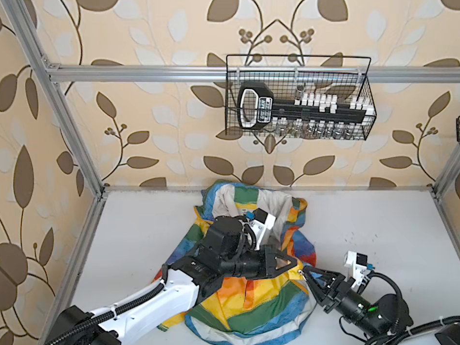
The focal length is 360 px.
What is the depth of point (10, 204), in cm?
84.2
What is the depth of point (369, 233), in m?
1.098
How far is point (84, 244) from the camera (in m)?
1.122
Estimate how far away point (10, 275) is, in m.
0.827
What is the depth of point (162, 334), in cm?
89.3
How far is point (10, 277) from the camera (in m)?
0.830
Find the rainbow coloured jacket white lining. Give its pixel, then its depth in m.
(274, 311), 0.918 m
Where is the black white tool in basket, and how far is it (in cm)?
(257, 106), 84.4 cm
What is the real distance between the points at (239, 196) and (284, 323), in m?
0.398
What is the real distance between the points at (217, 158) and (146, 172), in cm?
25.1
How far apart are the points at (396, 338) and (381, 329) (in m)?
0.030
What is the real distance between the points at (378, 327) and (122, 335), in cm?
46.5
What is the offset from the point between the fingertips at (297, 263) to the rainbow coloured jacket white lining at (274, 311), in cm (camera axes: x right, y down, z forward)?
-3.9, 13.8, 13.6
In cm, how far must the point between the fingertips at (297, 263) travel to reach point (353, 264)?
12.5
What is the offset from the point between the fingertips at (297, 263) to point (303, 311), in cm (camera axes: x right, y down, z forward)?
3.3, 13.3, 11.4
